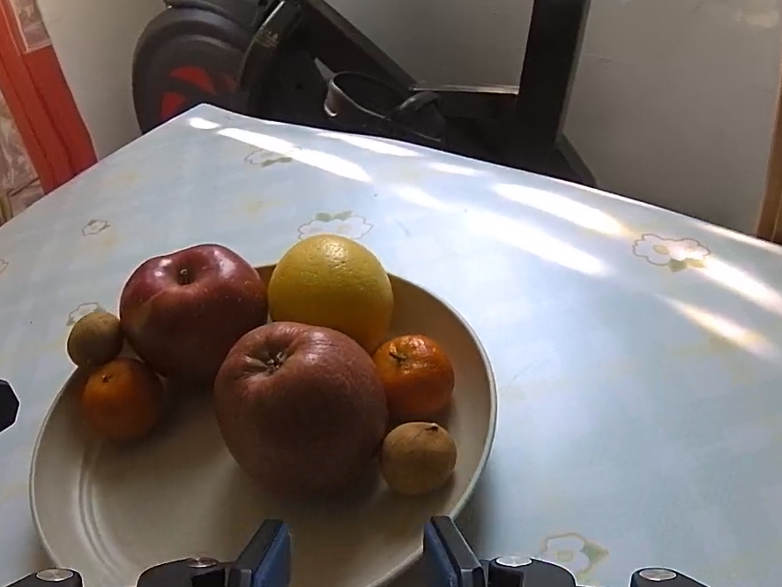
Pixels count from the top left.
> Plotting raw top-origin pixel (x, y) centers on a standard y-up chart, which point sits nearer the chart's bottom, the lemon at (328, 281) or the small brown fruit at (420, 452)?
the lemon
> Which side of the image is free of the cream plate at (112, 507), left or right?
right
